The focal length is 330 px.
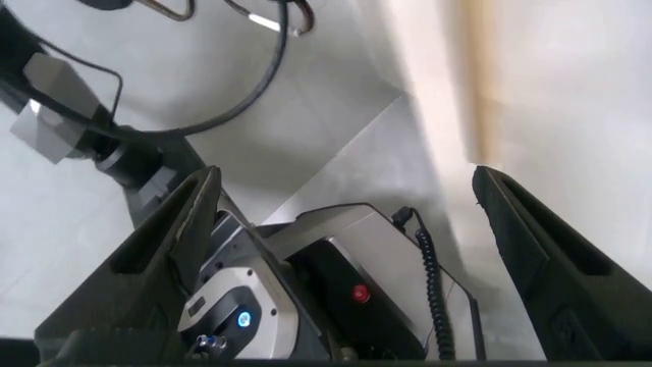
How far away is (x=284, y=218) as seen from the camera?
1.194 m

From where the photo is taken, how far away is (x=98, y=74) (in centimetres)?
65.4

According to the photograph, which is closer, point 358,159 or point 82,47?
point 82,47

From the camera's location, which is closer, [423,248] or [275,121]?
[423,248]

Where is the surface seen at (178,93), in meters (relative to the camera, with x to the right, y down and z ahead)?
(-0.328, -0.206, 0.742)

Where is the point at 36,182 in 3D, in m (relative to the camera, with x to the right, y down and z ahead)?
(-0.592, -0.007, 0.680)

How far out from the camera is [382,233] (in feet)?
2.275

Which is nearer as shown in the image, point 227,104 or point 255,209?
point 227,104

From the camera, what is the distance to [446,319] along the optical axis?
0.584m

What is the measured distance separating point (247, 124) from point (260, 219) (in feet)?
1.240

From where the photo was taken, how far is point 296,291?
47.9cm

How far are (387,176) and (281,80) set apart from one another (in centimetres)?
42.8

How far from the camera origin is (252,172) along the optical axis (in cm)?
99.8

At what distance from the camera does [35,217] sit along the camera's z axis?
720 millimetres

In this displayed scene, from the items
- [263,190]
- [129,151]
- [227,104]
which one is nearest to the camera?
[129,151]

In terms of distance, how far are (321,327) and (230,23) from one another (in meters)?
0.613

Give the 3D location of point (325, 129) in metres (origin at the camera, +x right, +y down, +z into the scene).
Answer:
(-0.002, -0.172, 1.035)

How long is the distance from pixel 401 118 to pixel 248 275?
776mm

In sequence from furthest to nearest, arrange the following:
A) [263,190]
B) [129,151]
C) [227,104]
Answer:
[263,190] → [227,104] → [129,151]

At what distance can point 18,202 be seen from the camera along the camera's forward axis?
0.683 metres

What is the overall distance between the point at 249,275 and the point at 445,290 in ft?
1.175

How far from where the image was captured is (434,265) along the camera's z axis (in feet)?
2.063

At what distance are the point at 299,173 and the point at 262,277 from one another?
2.158 ft
